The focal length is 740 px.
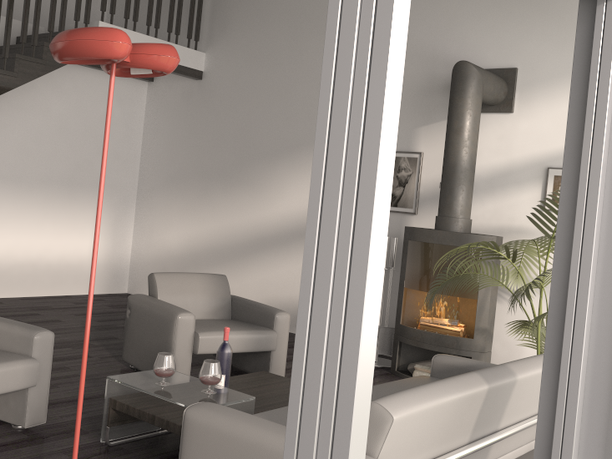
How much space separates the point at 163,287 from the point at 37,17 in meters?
3.19

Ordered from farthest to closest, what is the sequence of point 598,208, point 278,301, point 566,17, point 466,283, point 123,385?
point 278,301 → point 566,17 → point 466,283 → point 123,385 → point 598,208

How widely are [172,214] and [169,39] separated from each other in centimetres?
206

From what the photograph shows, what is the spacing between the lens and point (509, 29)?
6.34 meters

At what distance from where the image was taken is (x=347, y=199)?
4.54 feet

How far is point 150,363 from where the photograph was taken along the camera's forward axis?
5166 mm

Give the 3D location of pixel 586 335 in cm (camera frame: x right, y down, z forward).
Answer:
(99, 37, 263)

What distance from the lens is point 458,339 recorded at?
579 cm

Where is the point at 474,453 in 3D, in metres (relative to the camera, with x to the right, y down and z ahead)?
(0.72, 0.96, 3.20)

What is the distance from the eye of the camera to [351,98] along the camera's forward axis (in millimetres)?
1385

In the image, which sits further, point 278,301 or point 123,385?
point 278,301

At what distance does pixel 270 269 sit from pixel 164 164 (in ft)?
7.02

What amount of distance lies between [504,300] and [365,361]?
17.0 ft

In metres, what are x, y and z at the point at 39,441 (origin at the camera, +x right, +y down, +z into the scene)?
(-1.35, 1.08, 3.79)

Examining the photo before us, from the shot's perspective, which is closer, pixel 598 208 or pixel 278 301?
pixel 598 208

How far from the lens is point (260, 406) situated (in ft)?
12.9

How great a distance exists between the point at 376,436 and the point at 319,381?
114 cm

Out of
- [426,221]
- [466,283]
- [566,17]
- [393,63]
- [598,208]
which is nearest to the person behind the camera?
[393,63]

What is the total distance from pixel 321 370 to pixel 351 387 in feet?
0.24

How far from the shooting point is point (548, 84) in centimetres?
612

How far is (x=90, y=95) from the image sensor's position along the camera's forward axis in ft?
28.4

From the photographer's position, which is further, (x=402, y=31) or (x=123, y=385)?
(x=123, y=385)

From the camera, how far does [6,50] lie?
6.76 meters
